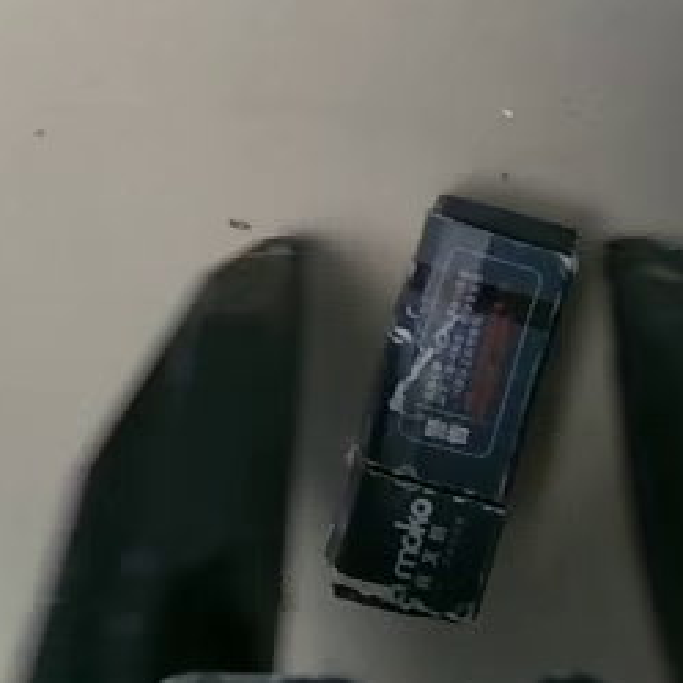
1. How broad is the small dark block? Answer in metres. Just the number.
0.015
2. How far away from the viewer does the small dark block sit? Answer in metres. Just the number.
0.110
3. How long is the small dark block, as best you can tell? Answer in metres. Just the number.
0.042
